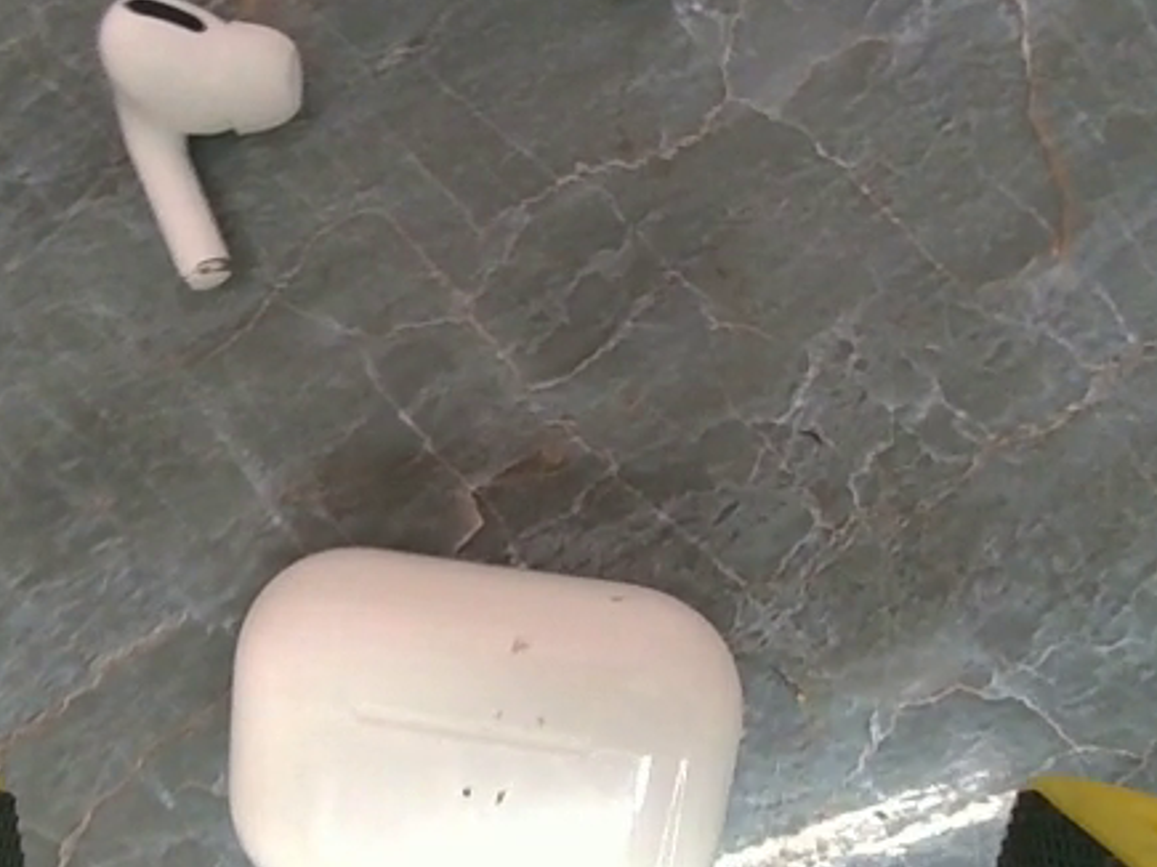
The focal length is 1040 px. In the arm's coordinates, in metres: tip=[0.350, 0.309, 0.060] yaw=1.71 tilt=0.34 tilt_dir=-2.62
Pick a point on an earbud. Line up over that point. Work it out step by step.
Earbud: pixel (190, 70)
Where the gripper would land: (534, 726)
Gap right in the picture ≈ -0.040 m
Gap up in the picture ≈ 0.071 m
Picture right, in the arm's axes = (cos(yaw), sin(yaw)) = (cos(1.71), sin(1.71)) = (-0.139, 0.990)
Picture up, in the arm's axes = (-sin(yaw), cos(yaw)) = (-0.990, -0.139)
Move = gap right · picture right + gap up · picture up = -0.040 · (-0.139, 0.990) + 0.071 · (-0.990, -0.139) = (-0.065, -0.049) m
Target = tip + move = (0.350, 0.309) + (-0.065, -0.049) = (0.285, 0.260) m
Distance to move = √((-0.065)² + (-0.049)²) = 0.081 m
Lined up before moving (within 0.02 m)? 0.081 ≥ 0.02, so no
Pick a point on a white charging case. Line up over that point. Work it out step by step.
White charging case: pixel (490, 748)
Where the gripper would land: (534, 726)
Gap right in the picture ≈ -0.006 m
Gap up in the picture ≈ -0.003 m
Picture right, in the arm's axes = (cos(yaw), sin(yaw)) = (cos(1.71), sin(1.71)) = (-0.139, 0.990)
Picture up, in the arm's axes = (-sin(yaw), cos(yaw)) = (-0.990, -0.139)
Move = gap right · picture right + gap up · picture up = -0.006 · (-0.139, 0.990) + (-0.003) · (-0.990, -0.139) = (0.004, -0.006) m
Target = tip + move = (0.350, 0.309) + (0.004, -0.006) = (0.354, 0.303) m
Distance to move = √(0.004² + (-0.006)²) = 0.007 m
Lined up before moving (within 0.02 m)? 0.007 < 0.02, so yes
